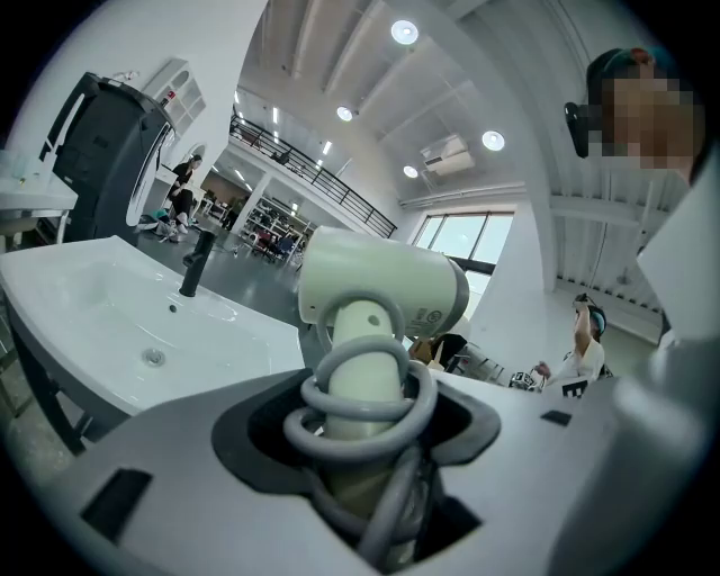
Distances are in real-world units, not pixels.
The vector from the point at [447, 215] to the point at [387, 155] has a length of 3.4 m.
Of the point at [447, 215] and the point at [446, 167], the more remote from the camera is the point at [447, 215].
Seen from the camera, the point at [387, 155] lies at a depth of 5.8 m.
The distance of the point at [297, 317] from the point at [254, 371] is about 1.7 m.
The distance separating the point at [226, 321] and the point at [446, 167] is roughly 5.9 m.
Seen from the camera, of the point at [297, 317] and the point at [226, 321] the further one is the point at [297, 317].
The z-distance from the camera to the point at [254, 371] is 0.3 m.
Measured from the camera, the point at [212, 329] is 0.3 m away.
